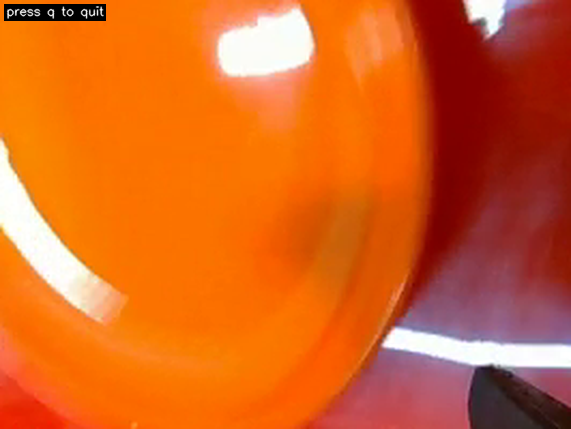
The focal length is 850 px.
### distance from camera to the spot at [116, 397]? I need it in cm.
around 21.0 cm

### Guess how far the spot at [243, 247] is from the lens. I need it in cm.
around 19.0 cm

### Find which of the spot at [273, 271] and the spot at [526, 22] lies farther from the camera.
the spot at [273, 271]

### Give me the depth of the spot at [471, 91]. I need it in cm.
around 16.9 cm

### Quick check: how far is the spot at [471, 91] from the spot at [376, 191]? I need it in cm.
around 2.7 cm

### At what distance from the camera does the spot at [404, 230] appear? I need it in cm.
around 16.7 cm

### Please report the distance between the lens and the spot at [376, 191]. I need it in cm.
around 16.9 cm

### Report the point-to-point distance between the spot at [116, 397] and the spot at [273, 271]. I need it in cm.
around 5.7 cm

